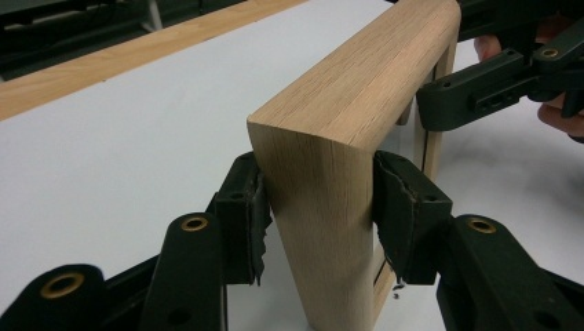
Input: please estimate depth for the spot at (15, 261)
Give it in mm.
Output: 163 millimetres, roughly.
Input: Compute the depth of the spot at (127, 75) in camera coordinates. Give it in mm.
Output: Somewhere near 289 millimetres.
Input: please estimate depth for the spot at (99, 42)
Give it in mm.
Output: That's 1525 millimetres.
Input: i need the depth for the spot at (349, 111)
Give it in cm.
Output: Roughly 7.4 centimetres from the viewpoint.
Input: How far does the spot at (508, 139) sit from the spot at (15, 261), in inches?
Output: That's roughly 14.3 inches.
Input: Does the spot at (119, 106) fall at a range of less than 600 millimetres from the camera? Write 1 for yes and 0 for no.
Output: 1
